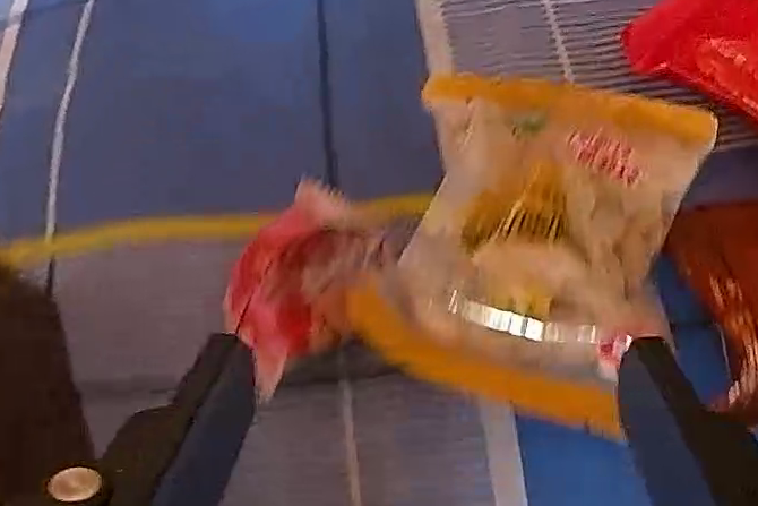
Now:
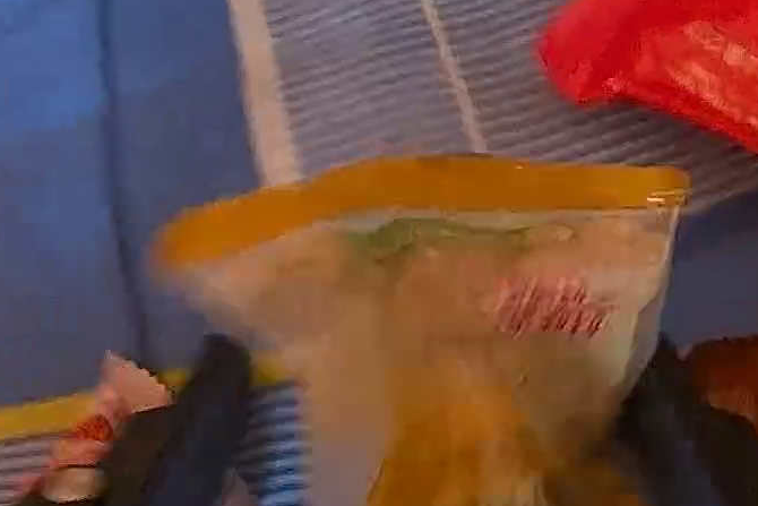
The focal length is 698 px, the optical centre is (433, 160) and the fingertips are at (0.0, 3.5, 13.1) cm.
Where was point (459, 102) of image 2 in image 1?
[564, 69]
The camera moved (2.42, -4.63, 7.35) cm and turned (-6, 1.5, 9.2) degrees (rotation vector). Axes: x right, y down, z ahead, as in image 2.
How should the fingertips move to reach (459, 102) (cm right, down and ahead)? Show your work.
In image 1: (564, 69)
Lens distortion: small
Without the rotation = (564, 69) rotated by (6, -1.5, -9.2) degrees = (525, -25)
Shift in y = -25 - 102 = -127 px
Pixels from centre = -25 - 160 = -185 px
Depth = (focal length * move down - pixels from centre * move ahead) / shift = (698 * (-4.63) - (-185) * 7.35) / (-127) = (-3231.74 - (-1359.75)) / (-127) = -1871.99 / (-127) = 14.7 cm
Right of the camera = (x - centre x) * depth / focal length = (459 - 433) * 14.7 / 698 = 0.5 cm
Down from the camera = (y - centre y) * depth / focal length = (102 - 160) * 14.7 / 698 = -1.2 cm
Offset = (right, down, depth) - fingertips = (0.5, -1.2, 14.7) - (0.0, 3.5, 13.1) = (0.5, -4.7, 1.6) cm
Between the fingers? no
